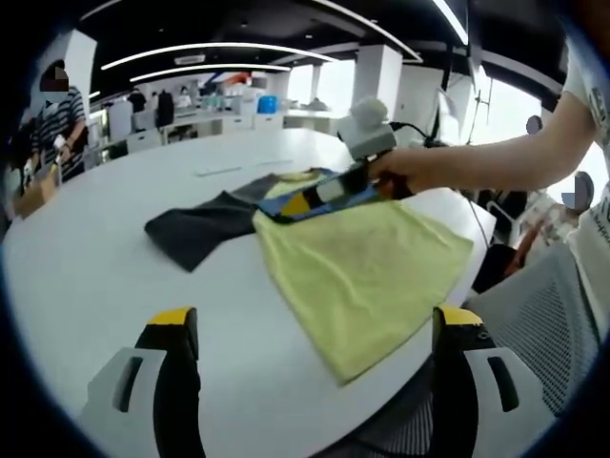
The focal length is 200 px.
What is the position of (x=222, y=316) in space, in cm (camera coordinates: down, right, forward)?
(9.3, -9.3, 17.7)

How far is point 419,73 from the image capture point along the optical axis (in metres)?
3.264

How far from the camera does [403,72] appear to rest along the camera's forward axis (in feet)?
11.590

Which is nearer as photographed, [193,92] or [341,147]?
[341,147]

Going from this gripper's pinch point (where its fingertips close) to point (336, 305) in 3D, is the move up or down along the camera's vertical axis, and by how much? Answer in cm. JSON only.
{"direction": "down", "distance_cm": 3.6}

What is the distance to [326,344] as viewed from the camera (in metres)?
0.167

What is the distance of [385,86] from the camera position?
3.358m

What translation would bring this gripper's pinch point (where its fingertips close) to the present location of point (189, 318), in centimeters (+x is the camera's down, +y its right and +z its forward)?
(-0.4, -5.9, -4.5)

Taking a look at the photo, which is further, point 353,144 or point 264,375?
point 353,144

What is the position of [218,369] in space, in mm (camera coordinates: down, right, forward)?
(127, -84, 130)

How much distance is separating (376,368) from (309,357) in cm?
6.5

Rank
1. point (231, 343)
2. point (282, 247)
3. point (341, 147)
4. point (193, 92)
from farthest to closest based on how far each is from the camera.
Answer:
point (193, 92), point (341, 147), point (282, 247), point (231, 343)

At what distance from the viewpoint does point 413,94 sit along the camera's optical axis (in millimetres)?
3635

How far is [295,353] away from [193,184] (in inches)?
16.98

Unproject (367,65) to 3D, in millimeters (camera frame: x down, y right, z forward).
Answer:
(-3431, 1152, 3240)

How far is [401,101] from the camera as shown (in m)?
3.914

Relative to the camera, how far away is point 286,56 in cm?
464.6

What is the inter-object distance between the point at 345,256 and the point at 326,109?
5.098 meters

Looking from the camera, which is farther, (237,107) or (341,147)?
(237,107)

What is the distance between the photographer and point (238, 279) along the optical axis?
0.725ft

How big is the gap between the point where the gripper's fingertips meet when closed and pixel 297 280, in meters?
0.107

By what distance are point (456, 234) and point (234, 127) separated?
2.409 meters

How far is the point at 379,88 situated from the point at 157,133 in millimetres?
3977

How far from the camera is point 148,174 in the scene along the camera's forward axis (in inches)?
18.45

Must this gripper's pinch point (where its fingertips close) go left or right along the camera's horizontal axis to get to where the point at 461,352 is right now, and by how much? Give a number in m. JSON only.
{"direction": "right", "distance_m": 0.066}

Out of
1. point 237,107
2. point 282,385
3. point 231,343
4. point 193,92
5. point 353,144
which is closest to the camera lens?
point 282,385

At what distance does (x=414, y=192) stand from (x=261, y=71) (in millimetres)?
6858
